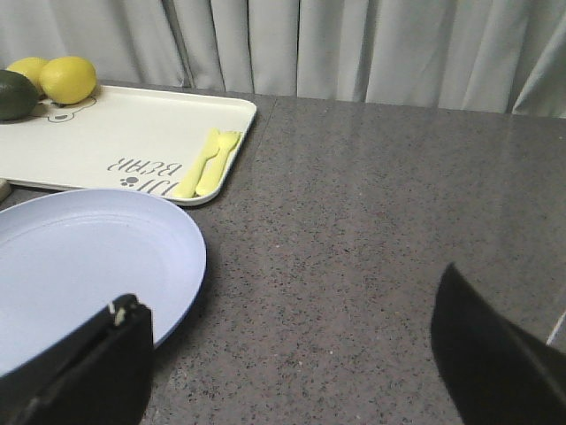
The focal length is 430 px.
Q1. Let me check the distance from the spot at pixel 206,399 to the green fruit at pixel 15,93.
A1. Approximately 50.0 cm

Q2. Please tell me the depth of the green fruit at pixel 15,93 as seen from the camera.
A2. Approximately 58.5 cm

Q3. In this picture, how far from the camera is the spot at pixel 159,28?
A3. Approximately 67.5 cm

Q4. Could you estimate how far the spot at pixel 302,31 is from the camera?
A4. Approximately 65.7 cm

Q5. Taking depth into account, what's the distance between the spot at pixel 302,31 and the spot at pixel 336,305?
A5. Approximately 44.7 cm

